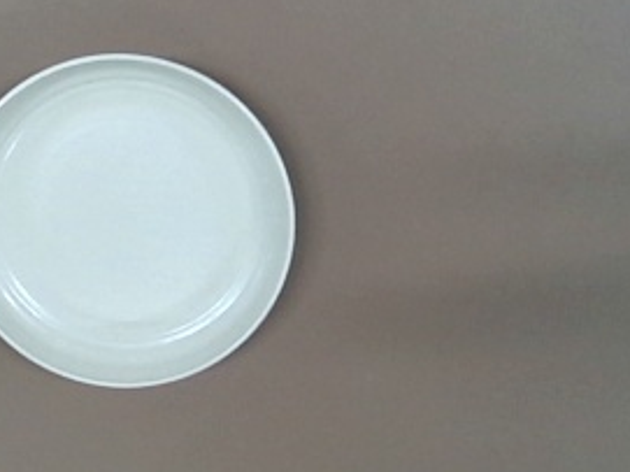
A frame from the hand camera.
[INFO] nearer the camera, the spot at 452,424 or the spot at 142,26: the spot at 142,26
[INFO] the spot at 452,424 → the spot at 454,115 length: 0.20 m
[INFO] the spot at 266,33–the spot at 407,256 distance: 0.16 m
